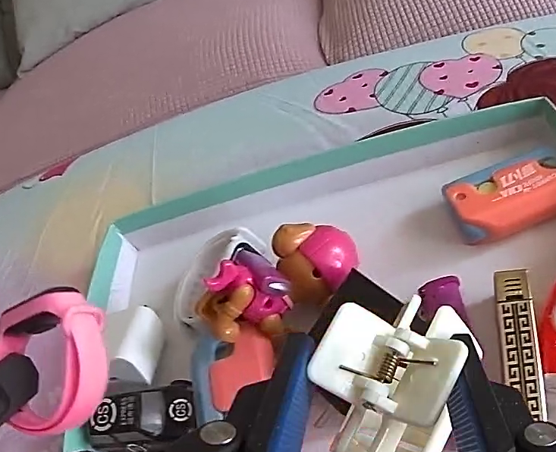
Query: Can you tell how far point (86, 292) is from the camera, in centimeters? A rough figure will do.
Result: 32 centimetres
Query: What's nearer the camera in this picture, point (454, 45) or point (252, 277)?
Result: Point (252, 277)
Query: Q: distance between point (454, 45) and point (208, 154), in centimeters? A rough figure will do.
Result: 22 centimetres
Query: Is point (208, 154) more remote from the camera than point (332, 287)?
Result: Yep
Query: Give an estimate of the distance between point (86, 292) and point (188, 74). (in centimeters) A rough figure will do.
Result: 29 centimetres
